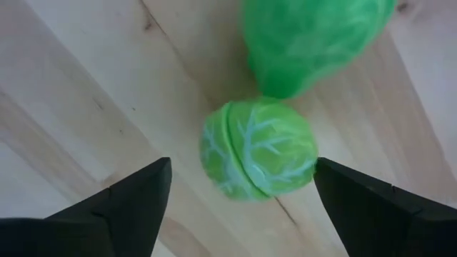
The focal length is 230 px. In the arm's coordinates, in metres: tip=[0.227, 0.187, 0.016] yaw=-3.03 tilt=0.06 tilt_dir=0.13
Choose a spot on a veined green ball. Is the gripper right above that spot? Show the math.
Veined green ball: at (258, 158)
Where the gripper would land: (250, 167)
Offset right in the image: about 0.003 m
Offset up in the image: about 0.014 m
Image right, in the arm's axes = (cos(yaw), sin(yaw)) = (cos(-3.03), sin(-3.03)) = (-0.994, -0.111)
Image up, in the arm's axes = (-sin(yaw), cos(yaw)) = (0.111, -0.994)
Move = offset right * image right + offset up * image up = 0.003 * (-0.994, -0.111) + 0.014 * (0.111, -0.994) = (-0.001, -0.014) m
Target = tip + move = (0.227, 0.187) + (-0.001, -0.014) = (0.226, 0.173) m
Distance to move = sqrt((-0.001)^2 + (-0.014)^2) = 0.014 m
Lined up (within 0.02 m)? 0.014 < 0.02, so yes
